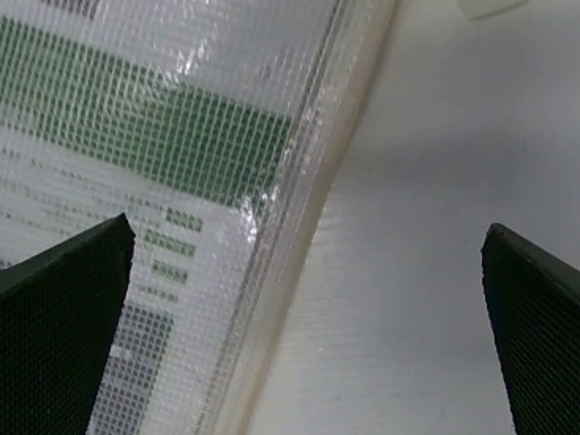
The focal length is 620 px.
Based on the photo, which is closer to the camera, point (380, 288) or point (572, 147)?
point (572, 147)

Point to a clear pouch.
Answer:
(60, 11)

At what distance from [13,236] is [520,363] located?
19.1 centimetres

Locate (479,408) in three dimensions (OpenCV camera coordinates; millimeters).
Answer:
(75, 75, 248)

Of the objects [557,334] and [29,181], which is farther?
[29,181]

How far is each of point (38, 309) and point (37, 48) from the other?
13.4cm

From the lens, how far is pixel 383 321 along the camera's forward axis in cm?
24.1

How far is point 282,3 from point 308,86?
0.03m

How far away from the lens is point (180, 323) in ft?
0.80

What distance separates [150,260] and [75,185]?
0.04m

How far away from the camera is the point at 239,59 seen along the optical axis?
20.3cm

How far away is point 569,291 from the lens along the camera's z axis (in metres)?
0.10

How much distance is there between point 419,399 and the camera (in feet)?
0.82

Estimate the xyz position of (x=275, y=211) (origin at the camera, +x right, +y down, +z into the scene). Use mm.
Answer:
(-5, -3, 222)

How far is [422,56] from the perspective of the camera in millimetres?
207

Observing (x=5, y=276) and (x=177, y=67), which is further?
(x=177, y=67)

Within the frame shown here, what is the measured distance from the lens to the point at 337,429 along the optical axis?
10.20 inches

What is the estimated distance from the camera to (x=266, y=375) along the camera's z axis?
255mm
